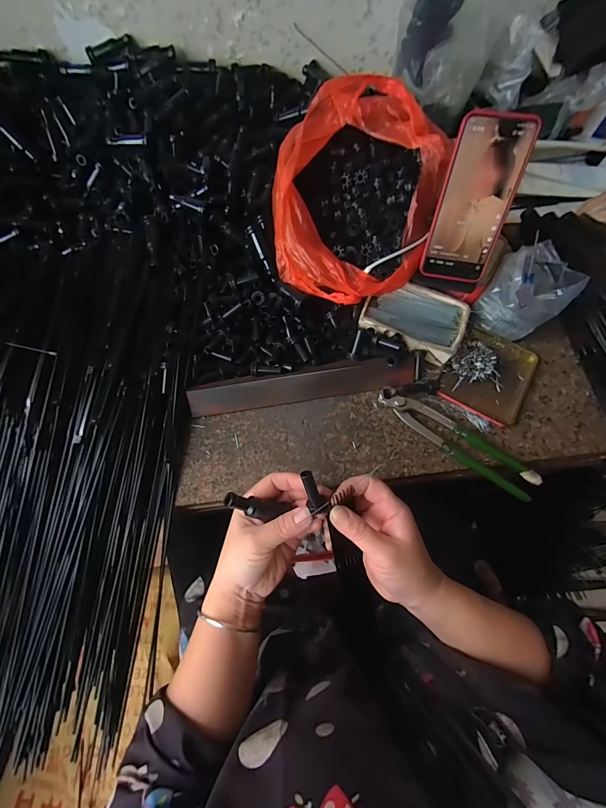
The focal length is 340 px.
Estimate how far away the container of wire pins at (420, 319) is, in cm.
45.7
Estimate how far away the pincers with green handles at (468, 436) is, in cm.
41.0
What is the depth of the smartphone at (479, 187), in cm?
39.2
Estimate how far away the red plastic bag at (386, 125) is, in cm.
43.9
